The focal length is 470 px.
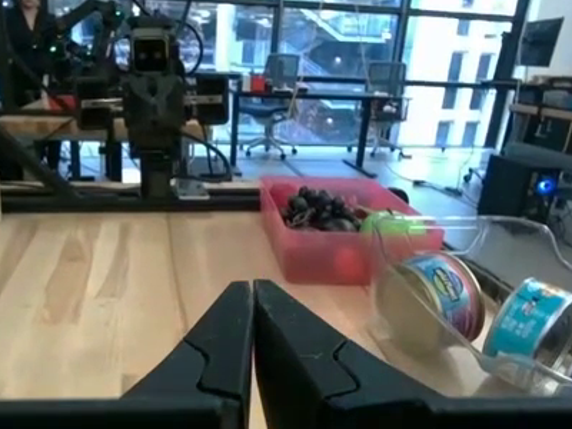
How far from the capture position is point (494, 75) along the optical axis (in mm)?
5009

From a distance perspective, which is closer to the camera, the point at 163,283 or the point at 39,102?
the point at 163,283

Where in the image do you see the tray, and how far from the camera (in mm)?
[333, 245], 530 mm

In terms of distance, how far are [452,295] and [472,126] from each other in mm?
5203

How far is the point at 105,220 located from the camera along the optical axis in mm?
685

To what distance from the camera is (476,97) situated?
511.7 cm

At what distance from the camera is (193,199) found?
0.752 meters

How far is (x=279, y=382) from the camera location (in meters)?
0.079

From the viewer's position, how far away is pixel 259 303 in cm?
9.2

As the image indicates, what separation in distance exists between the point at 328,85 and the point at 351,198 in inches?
164.53

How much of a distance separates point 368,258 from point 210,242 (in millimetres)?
220

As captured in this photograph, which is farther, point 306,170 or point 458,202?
point 306,170

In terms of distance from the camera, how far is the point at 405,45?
4.868 m

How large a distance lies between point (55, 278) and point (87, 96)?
218 mm

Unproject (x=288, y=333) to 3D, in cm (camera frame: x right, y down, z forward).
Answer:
(0.0, 2.0, 7.8)

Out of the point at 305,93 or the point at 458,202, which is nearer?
the point at 458,202

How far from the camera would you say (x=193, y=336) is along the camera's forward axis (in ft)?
0.248

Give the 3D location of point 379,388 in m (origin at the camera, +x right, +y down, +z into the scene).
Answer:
(0.012, 0.022, 0.062)
